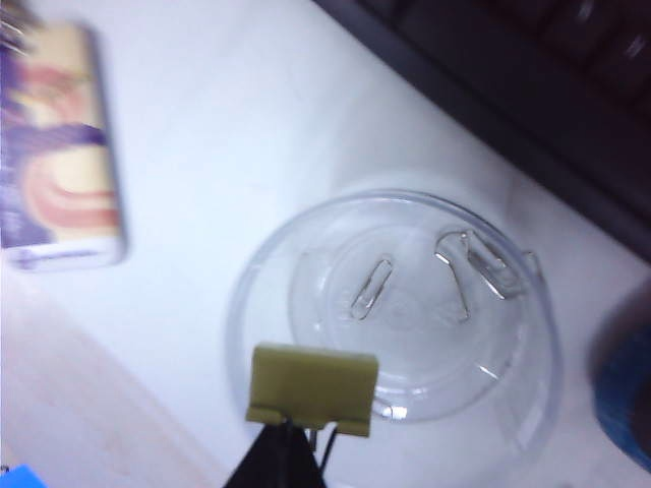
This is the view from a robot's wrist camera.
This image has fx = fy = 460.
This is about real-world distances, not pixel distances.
The direct distance between the point at [188, 279] and the point at [497, 208] works out to one hundred forty millimetres.
Seen from the camera, the point at [437, 80] lies at a depth of one hundred sixty-nine millimetres.
The point at [139, 61] has a depth from the camera of two hundred nine millimetres.
The point at [188, 279] sits two hundred seventeen millimetres from the camera.
The point at [76, 360] and the point at [111, 249] differ in depth, and the closer of them is the point at [111, 249].
The point at [452, 326] sits one hundred ninety-two millimetres from the camera.
A string stretched from the point at [437, 80] to the point at [452, 326] would measure ninety-seven millimetres.
The point at [76, 360] lies at a distance from the point at [111, 249] of about one hundred twenty-seven millimetres.
